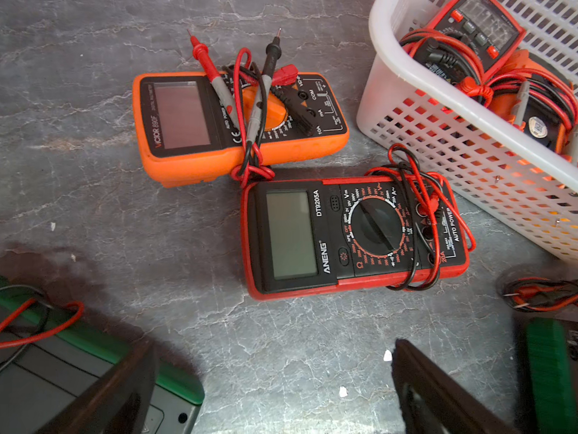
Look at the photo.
Find the distance between the spot at pixel <141, 49> and the orange multimeter at <180, 116>. Reply in plain English. The direct distance between the spot at pixel <141, 49> and the orange multimeter at <180, 116> works out to 117 mm.
For the spot at pixel <141, 49> and the spot at pixel <334, 237>, which is farther from the camera? Reply in plain English. Out of the spot at pixel <141, 49> and the spot at pixel <334, 237>, the one further from the camera is the spot at pixel <141, 49>.
The red multimeter at <352, 237>: more than 81 mm from the lens or not? yes
